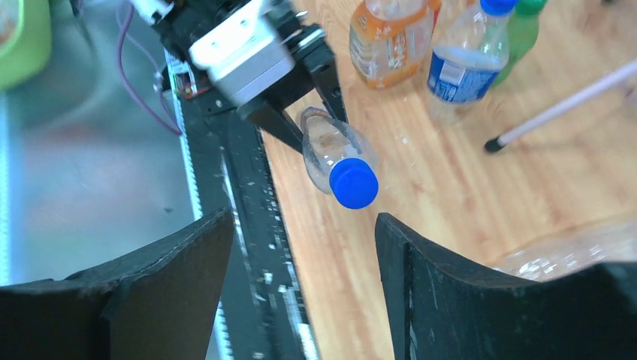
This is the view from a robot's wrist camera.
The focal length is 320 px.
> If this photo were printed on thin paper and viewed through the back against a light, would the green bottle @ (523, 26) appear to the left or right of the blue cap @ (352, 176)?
Left
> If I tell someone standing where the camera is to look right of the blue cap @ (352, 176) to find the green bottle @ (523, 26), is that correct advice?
Yes
